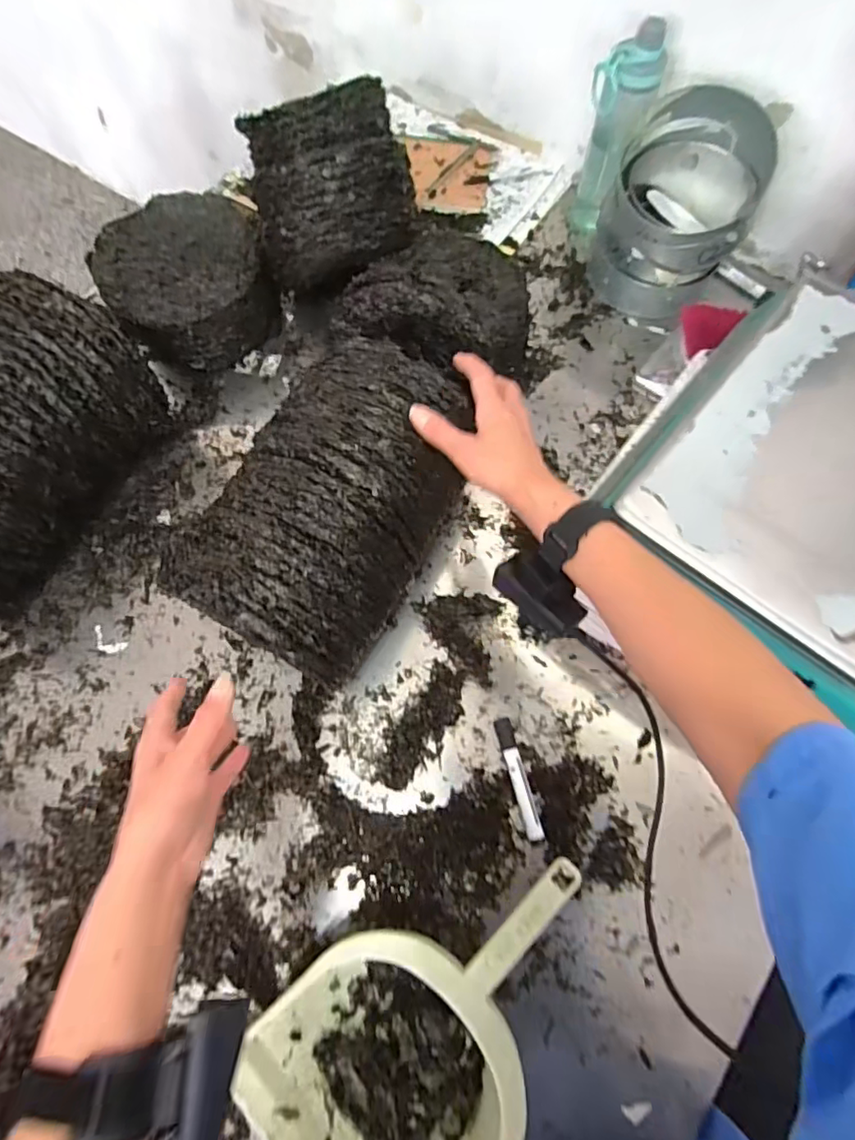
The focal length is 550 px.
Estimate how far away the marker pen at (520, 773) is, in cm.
58.1
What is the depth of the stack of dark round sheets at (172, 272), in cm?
75.0
